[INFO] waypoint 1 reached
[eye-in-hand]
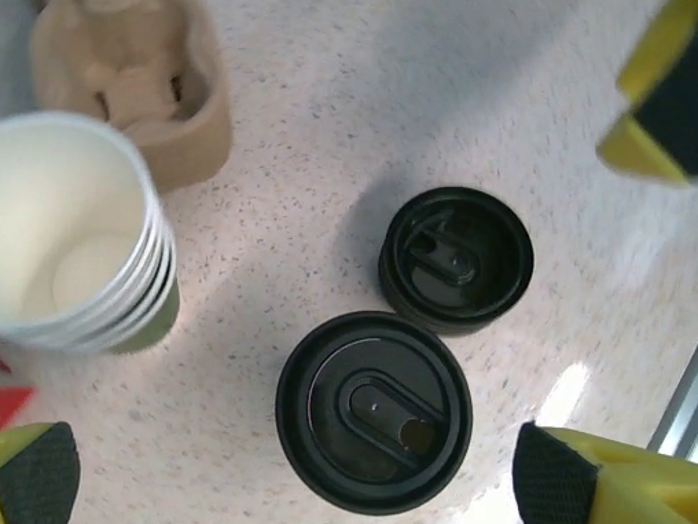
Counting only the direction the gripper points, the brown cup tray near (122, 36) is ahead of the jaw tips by 0.28 m.
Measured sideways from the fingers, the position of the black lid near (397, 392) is 0.05 m right.
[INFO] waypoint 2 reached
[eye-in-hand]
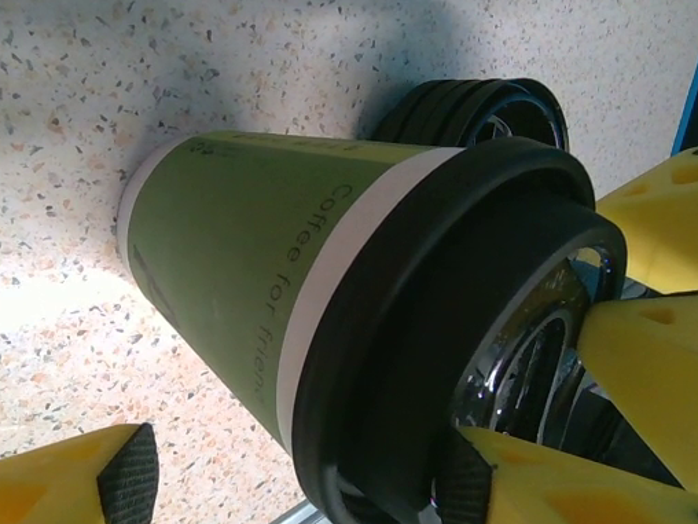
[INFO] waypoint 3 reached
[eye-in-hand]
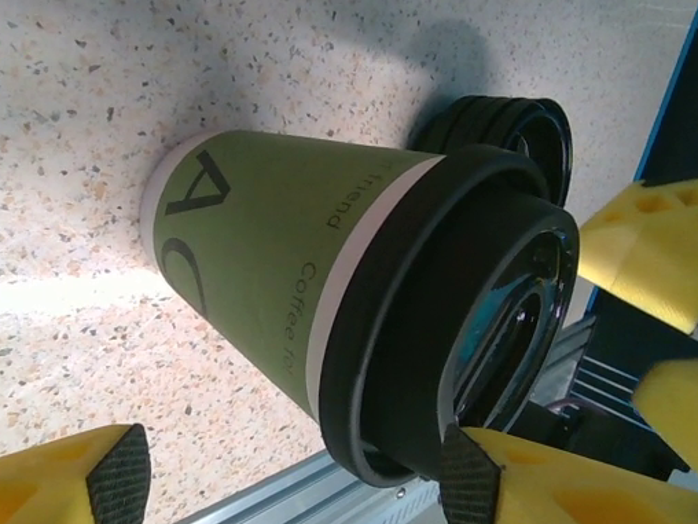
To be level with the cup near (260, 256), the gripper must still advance 0.05 m.
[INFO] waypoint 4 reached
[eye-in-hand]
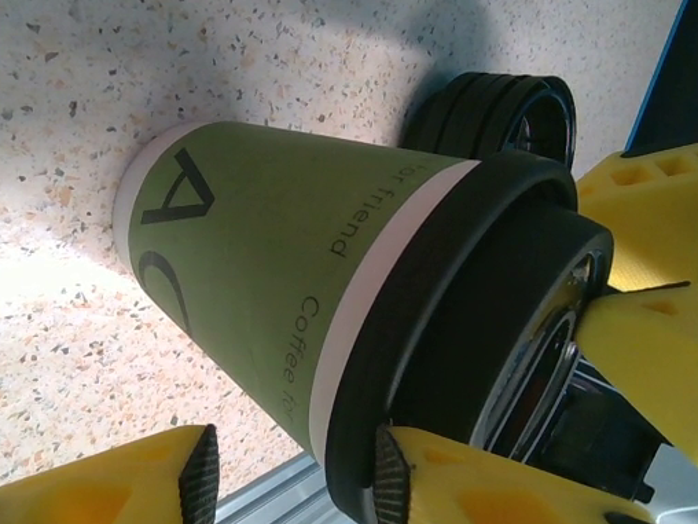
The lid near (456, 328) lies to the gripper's right.
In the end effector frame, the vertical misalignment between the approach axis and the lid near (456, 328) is 0.02 m up.
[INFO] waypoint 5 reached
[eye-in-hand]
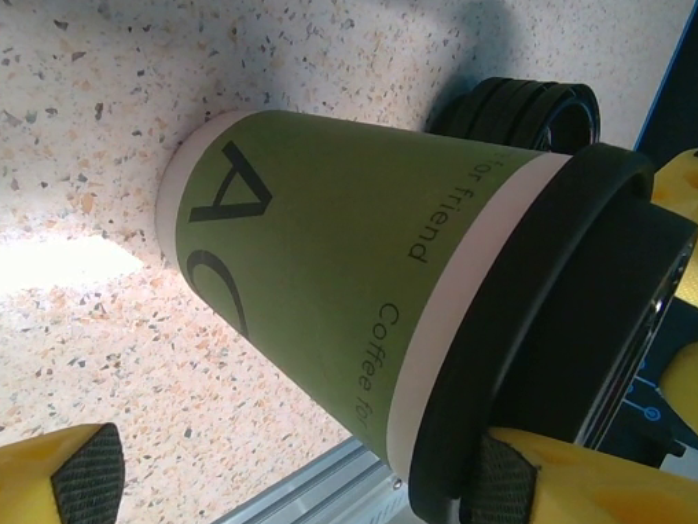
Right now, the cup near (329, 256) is 0.04 m from the gripper tips.
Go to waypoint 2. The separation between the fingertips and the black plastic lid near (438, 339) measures 0.03 m.
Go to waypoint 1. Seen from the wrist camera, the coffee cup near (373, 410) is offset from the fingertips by 0.03 m right.
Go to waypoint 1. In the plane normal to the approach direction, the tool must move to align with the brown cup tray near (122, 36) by 0.11 m left and 0.04 m up.
